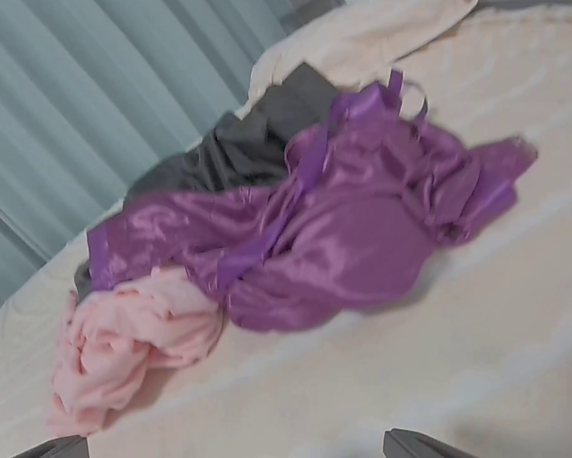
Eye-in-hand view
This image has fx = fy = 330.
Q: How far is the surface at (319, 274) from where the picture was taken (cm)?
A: Around 19.8 cm.
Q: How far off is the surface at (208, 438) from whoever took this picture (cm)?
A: The surface at (208, 438) sits about 18.1 cm away.
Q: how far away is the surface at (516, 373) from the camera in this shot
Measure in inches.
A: The camera is 5.1 in from the surface at (516, 373).
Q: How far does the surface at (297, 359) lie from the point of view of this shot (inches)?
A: 7.9 in.
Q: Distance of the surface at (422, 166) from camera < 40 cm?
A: yes
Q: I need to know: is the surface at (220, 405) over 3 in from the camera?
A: yes
